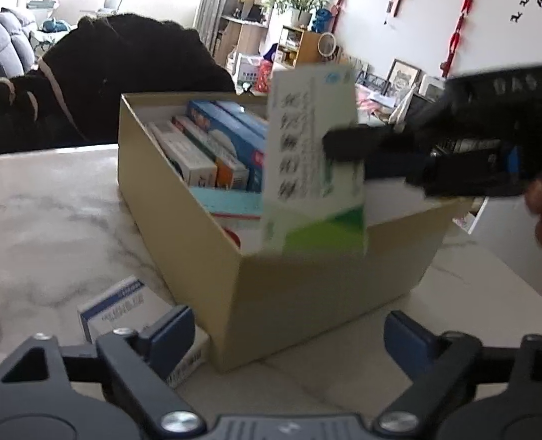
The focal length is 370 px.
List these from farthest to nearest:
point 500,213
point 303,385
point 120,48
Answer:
point 500,213
point 120,48
point 303,385

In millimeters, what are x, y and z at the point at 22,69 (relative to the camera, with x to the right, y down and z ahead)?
(-1470, -891, 1706)

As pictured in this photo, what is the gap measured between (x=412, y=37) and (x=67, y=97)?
249.8 cm

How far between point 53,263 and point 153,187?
124 mm

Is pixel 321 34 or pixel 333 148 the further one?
pixel 321 34

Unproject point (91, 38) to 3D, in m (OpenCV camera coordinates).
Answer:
(-0.493, -0.495, 0.847)

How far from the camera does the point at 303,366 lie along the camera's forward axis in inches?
11.02

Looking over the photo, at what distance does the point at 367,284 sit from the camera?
0.298m

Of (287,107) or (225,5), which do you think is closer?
(287,107)

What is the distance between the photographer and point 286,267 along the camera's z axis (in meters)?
0.219

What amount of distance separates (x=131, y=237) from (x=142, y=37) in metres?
0.818

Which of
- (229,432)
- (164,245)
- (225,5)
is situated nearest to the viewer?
(229,432)

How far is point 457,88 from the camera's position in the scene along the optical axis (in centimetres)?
13.1

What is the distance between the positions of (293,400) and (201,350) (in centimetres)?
7.7

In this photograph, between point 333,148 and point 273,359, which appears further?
point 273,359

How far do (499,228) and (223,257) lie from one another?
1.812 m

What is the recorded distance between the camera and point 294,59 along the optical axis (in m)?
3.246

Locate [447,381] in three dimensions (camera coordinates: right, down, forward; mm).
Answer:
(39, 36, 70)

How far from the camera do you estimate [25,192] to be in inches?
14.95

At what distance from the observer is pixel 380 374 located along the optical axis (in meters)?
0.284

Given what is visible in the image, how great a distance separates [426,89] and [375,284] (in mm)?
2154

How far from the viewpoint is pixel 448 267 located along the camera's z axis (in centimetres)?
44.0

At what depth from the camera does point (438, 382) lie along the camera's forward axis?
70mm
